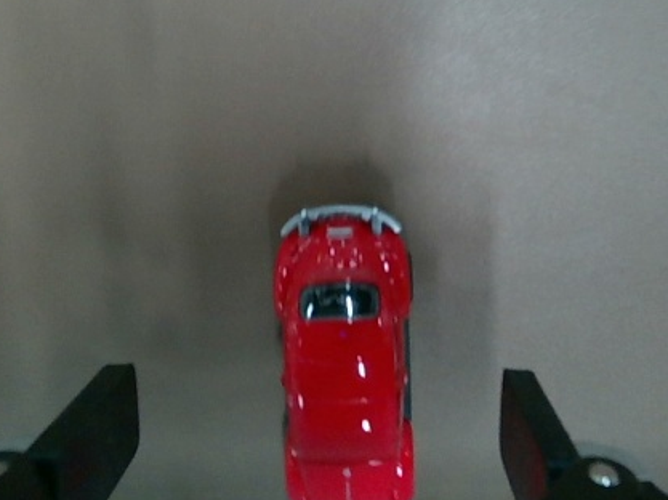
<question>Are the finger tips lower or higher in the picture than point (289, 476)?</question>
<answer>higher</answer>
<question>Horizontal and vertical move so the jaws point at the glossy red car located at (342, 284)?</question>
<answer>0.004 m right, 0.020 m up</answer>
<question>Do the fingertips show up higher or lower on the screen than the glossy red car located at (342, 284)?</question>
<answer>lower</answer>
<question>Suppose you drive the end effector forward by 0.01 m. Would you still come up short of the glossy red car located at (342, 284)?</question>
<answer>yes</answer>
